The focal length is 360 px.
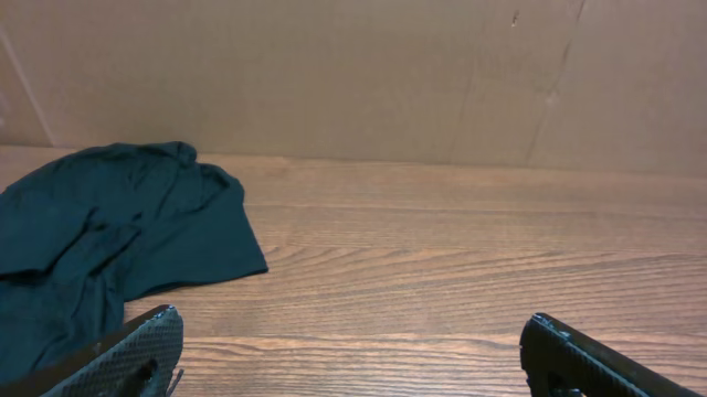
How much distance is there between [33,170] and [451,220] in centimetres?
59.4

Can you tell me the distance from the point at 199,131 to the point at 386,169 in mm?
311

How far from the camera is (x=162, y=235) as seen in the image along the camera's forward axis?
1.267 feet

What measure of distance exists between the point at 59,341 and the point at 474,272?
0.369 metres

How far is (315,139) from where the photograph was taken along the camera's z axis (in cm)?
60.3

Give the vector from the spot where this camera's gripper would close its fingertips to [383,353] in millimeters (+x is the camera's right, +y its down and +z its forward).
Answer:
(24, 91, 194)

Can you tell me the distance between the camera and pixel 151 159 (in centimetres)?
53.6

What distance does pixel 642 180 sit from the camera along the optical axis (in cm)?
65.0

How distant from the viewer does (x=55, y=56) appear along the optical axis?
0.504m

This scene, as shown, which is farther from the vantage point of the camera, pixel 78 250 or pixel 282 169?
pixel 282 169

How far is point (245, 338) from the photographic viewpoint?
292 millimetres

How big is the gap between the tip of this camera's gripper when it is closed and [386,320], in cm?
23.8

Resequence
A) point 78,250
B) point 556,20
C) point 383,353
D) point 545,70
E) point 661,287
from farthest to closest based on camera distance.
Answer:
point 545,70 > point 556,20 > point 661,287 > point 78,250 > point 383,353

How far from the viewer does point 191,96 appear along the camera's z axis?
0.548 metres

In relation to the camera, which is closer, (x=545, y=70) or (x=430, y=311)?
(x=430, y=311)

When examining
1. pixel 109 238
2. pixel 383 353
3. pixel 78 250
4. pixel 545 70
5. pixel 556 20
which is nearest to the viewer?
pixel 383 353

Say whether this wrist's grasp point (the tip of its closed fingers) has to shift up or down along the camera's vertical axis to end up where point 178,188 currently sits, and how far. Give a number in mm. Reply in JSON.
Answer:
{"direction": "up", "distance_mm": 49}

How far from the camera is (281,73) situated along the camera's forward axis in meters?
0.538

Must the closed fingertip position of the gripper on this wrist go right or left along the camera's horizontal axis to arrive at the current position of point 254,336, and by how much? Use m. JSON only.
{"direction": "left", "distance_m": 0.081}

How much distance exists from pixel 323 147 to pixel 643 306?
47.2 cm

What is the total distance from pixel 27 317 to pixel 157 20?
39.6cm

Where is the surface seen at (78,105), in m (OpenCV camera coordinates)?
(-0.424, -0.145, 0.545)

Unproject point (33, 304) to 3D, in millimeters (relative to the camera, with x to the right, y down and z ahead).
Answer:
(-259, 85, 286)

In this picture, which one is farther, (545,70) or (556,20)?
(545,70)

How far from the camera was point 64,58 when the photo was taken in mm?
506

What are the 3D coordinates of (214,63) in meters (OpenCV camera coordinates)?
(-0.205, -0.200, 0.522)

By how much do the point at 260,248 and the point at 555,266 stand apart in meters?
0.333
